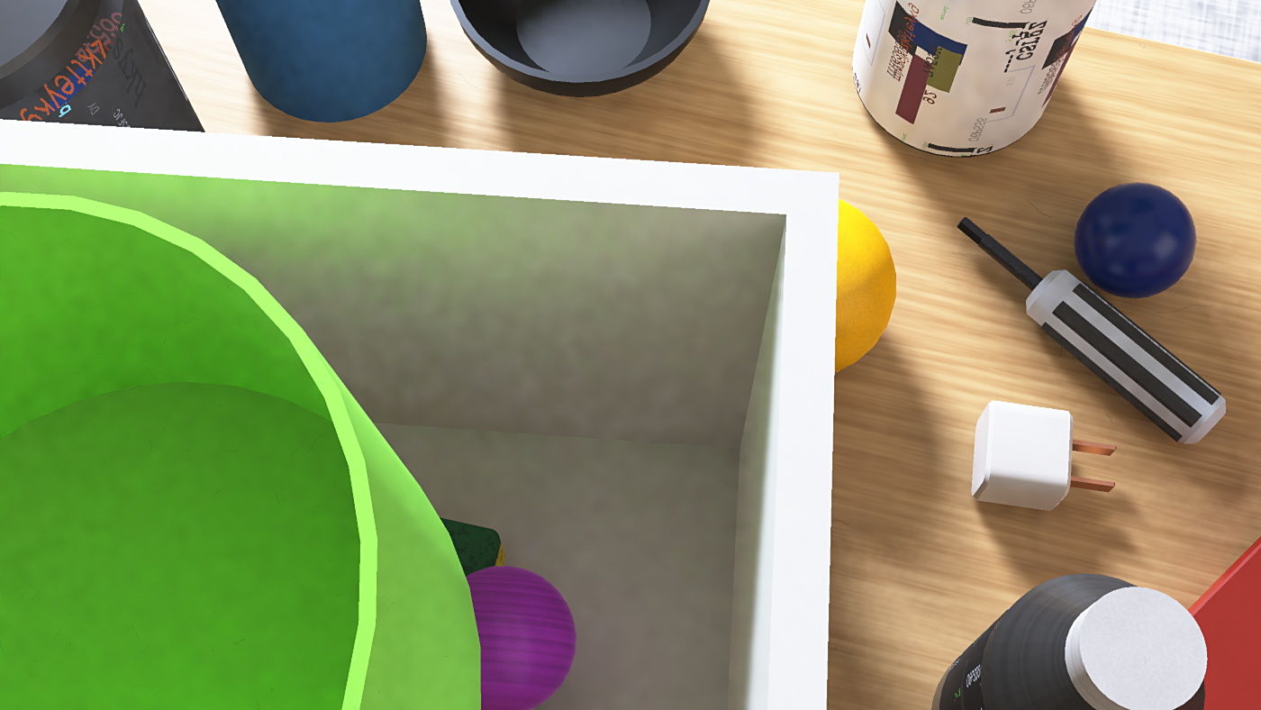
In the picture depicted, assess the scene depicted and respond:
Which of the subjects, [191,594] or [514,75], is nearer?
[191,594]

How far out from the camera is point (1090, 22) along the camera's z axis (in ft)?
4.226

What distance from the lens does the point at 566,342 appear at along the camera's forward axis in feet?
1.387

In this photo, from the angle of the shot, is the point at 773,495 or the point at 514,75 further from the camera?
the point at 514,75

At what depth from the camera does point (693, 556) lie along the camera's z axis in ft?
1.581

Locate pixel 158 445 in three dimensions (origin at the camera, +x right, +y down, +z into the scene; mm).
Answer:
(-118, 23, 369)

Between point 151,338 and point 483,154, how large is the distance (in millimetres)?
90

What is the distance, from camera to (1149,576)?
18.97 inches

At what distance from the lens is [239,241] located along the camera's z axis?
0.377 meters

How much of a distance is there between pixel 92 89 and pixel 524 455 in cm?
17.8

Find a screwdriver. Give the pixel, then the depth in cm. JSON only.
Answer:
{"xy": [1113, 347], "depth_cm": 49.1}

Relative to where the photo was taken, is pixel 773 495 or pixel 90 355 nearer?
pixel 773 495

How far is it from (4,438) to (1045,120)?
0.374 metres

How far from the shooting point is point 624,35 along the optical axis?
55.8cm

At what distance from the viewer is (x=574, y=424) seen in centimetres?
48.7

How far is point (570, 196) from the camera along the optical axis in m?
0.344

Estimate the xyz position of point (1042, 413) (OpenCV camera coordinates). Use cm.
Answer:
(13.4, 1.9, 47.8)

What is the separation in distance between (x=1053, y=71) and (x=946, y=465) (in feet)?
0.455

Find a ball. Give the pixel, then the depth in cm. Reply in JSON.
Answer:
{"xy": [1135, 240], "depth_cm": 48.7}
